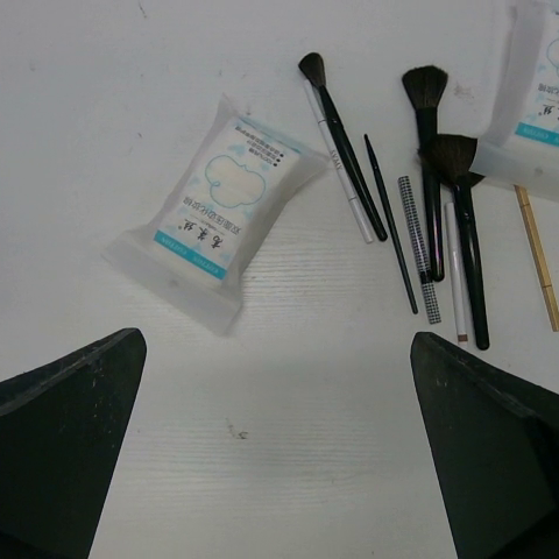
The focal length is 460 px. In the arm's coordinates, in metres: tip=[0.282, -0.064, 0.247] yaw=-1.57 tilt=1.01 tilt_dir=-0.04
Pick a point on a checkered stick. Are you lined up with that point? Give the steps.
Checkered stick: at (418, 249)
Spot straight below the gripper: (270, 341)
Offset right in the image ≈ 0.125 m
Offset up in the image ≈ 0.078 m
Image right, in the arm's axes = (cos(yaw), sin(yaw)) = (cos(-1.57), sin(-1.57)) = (0.001, -1.000)
Image up, in the arm's axes = (-sin(yaw), cos(yaw)) = (1.000, 0.001)
Move = offset right × image right + offset up × image up = 0.125 × (0.001, -1.000) + 0.078 × (1.000, 0.001) = (0.078, -0.125) m
New position = tip + move = (0.282, -0.064) + (0.078, -0.125) = (0.360, -0.189) m
Distance to move = √(0.078² + (-0.125)²) = 0.147 m
Lined up (within 0.02 m)? 0.147 ≥ 0.02, so no
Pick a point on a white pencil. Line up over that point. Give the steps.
White pencil: at (457, 281)
Spot straight below the gripper: (270, 341)
Offset right in the image ≈ 0.158 m
Offset up in the image ≈ 0.052 m
Image right, in the arm's axes = (cos(yaw), sin(yaw)) = (cos(-1.57), sin(-1.57)) = (0.001, -1.000)
Image up, in the arm's axes = (-sin(yaw), cos(yaw)) = (1.000, 0.001)
Move = offset right × image right + offset up × image up = 0.158 × (0.001, -1.000) + 0.052 × (1.000, 0.001) = (0.052, -0.158) m
New position = tip + move = (0.282, -0.064) + (0.052, -0.158) = (0.334, -0.222) m
Distance to move = √(0.052² + (-0.158)²) = 0.166 m
Lined up already (within 0.02 m)? 0.166 ≥ 0.02, so no
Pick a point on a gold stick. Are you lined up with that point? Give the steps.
Gold stick: at (538, 257)
Spot straight below the gripper: (270, 341)
Offset right in the image ≈ 0.230 m
Offset up in the image ≈ 0.072 m
Image right, in the arm's axes = (cos(yaw), sin(yaw)) = (cos(-1.57), sin(-1.57)) = (0.001, -1.000)
Image up, in the arm's axes = (-sin(yaw), cos(yaw)) = (1.000, 0.001)
Move = offset right × image right + offset up × image up = 0.230 × (0.001, -1.000) + 0.072 × (1.000, 0.001) = (0.072, -0.230) m
New position = tip + move = (0.282, -0.064) + (0.072, -0.230) = (0.354, -0.294) m
Distance to move = √(0.072² + (-0.230)²) = 0.241 m
Lined up (within 0.02 m)? 0.241 ≥ 0.02, so no
